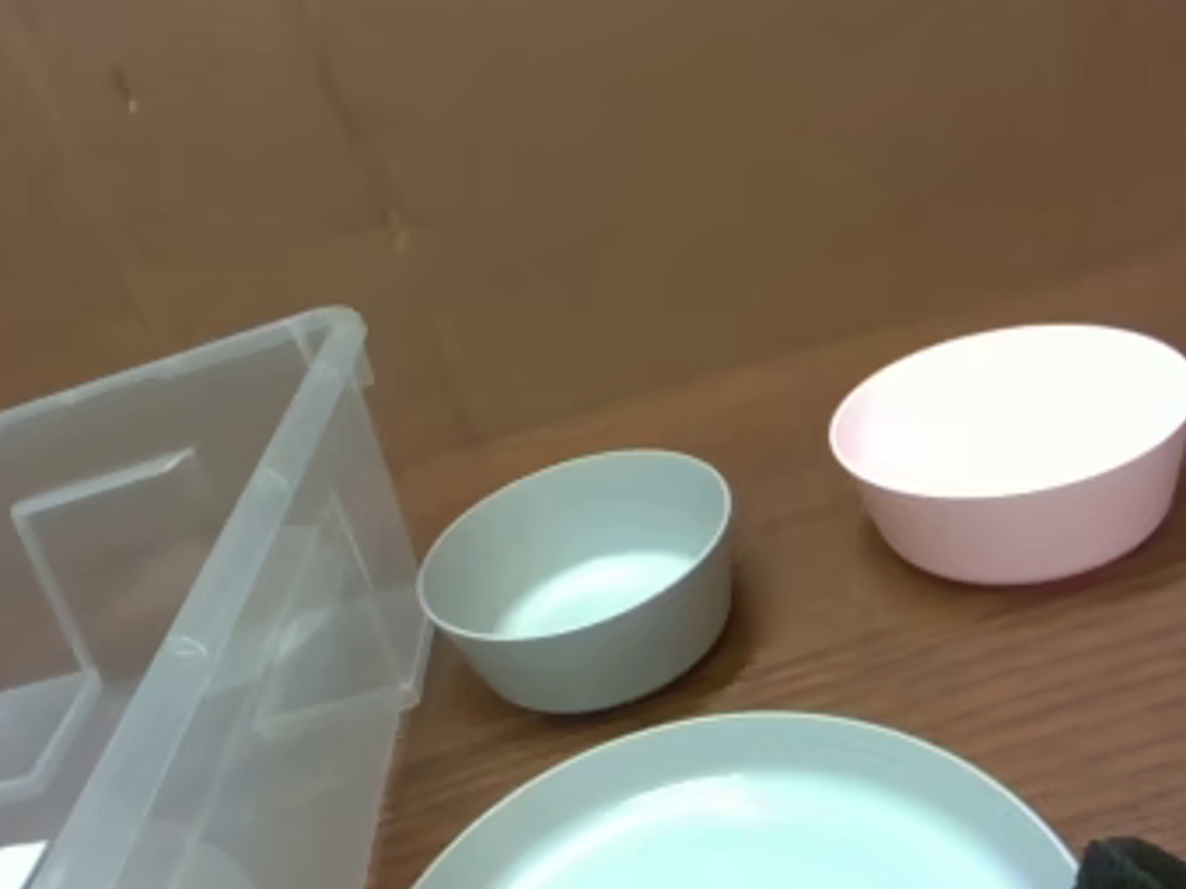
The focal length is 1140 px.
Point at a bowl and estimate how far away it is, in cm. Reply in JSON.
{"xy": [1005, 439], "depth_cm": 43.8}
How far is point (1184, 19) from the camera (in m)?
0.526
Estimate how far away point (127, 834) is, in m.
0.217
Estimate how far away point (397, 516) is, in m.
0.453
